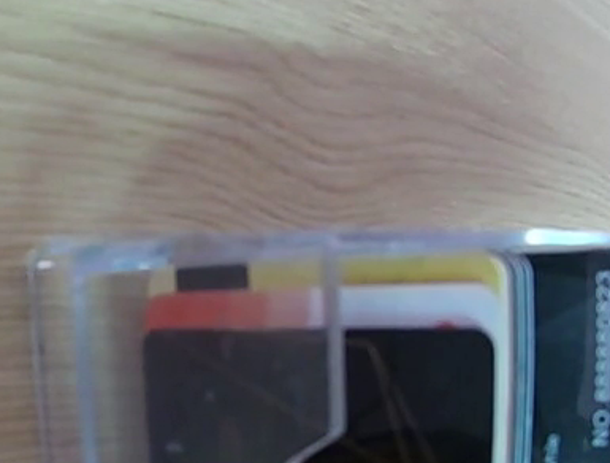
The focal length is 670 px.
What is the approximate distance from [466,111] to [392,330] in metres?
0.121

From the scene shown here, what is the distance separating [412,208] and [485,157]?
4.4 cm

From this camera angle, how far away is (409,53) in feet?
0.562

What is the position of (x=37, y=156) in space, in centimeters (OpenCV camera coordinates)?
(-4.1, -1.2, 9.8)

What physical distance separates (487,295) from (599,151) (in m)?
0.230

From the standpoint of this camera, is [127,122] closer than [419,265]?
No

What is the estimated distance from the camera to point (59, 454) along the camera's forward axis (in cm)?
9.6

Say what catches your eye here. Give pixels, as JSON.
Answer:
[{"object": "clear rigid rack", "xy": [84, 449]}]

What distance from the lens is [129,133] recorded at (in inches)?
4.34

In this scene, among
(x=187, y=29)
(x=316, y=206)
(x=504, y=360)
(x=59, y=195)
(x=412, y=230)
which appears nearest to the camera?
(x=504, y=360)

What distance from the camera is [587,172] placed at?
261 mm

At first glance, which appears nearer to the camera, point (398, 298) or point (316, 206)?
point (398, 298)

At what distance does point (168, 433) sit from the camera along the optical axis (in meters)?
0.097

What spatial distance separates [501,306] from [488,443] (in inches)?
0.68

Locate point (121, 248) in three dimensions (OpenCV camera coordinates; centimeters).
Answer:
(-3.0, 0.3, 10.7)

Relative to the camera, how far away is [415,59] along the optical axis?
0.173 meters

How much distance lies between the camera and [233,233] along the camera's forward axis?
125 mm

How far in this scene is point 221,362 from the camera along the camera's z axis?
0.095 m
